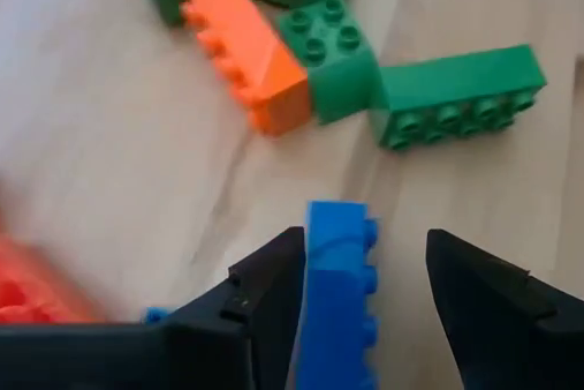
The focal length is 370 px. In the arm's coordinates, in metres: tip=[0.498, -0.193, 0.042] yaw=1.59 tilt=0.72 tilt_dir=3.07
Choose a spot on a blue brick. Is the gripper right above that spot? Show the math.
Blue brick: pixel (338, 292)
Spot straight below the gripper: (357, 257)
Offset right in the image ≈ -0.006 m
Offset up in the image ≈ -0.011 m
Image right, in the arm's axes = (cos(yaw), sin(yaw)) = (cos(1.59), sin(1.59)) = (-0.019, 1.000)
Image up, in the arm's axes = (-sin(yaw), cos(yaw)) = (-1.000, -0.019)
Move = offset right × image right + offset up × image up = -0.006 × (-0.019, 1.000) + (-0.011) × (-1.000, -0.019) = (0.011, -0.006) m
Target = tip + move = (0.498, -0.193) + (0.011, -0.006) = (0.509, -0.199) m
Distance to move = √(0.011² + (-0.006)²) = 0.013 m
Lined up (within 0.02 m)? 0.013 < 0.02, so yes
